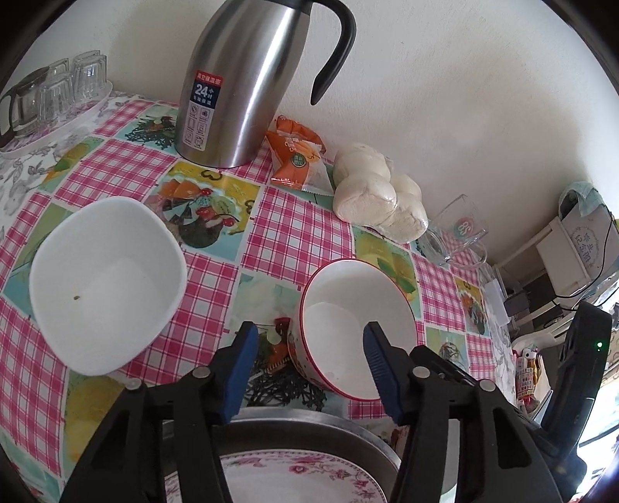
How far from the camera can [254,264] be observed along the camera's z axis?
223mm

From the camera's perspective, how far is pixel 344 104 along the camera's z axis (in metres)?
0.329

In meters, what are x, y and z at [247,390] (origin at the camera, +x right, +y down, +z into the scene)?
(-0.048, 0.099, 0.165)

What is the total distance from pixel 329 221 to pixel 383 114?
0.232m

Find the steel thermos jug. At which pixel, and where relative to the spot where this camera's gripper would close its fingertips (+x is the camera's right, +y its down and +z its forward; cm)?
(247, 81), offset (-6.1, -22.1, 5.0)

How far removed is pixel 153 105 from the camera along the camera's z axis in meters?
0.269

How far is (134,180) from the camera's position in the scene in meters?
0.199

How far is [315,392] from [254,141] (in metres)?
0.291

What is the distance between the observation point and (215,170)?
264 mm

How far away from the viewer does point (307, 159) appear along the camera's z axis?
28.0cm

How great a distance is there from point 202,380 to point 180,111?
0.288 meters

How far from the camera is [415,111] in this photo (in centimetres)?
31.9

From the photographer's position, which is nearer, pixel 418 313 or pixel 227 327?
pixel 227 327

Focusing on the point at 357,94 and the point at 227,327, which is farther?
the point at 357,94

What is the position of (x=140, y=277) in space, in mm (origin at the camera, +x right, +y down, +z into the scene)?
(-140, 9, 161)

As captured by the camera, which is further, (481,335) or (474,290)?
(474,290)

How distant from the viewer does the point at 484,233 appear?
12.34 inches

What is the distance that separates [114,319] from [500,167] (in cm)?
67.1
